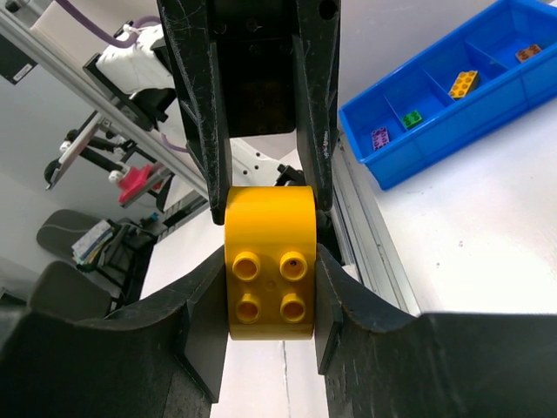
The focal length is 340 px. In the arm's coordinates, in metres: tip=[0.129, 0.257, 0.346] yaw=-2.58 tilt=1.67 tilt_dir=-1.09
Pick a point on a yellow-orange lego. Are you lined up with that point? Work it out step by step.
Yellow-orange lego: at (270, 221)
Where the gripper would land if lowered straight down: (272, 250)
Offset right in the picture ≈ 0.017 m
Offset up in the picture ≈ -0.012 m (as if seen from straight overhead; perspective puts the point's pixel above the landing spot)
Picture right, in the arm's axes = (cos(yaw), sin(yaw)) = (cos(-2.58), sin(-2.58)) = (-0.846, -0.533)
Picture up, in the arm's axes = (-sin(yaw), cos(yaw)) = (0.533, -0.846)
Move = offset right × picture right + offset up × picture up = 0.017 × (-0.846, -0.533) + (-0.012) × (0.533, -0.846) = (-0.021, 0.001) m
New position = tip + move = (0.129, 0.257) + (-0.021, 0.001) = (0.108, 0.258) m
Length of the move = √((-0.021)² + 0.001²) = 0.021 m
Lined up (within 0.02 m)? 0.021 ≥ 0.02, so no
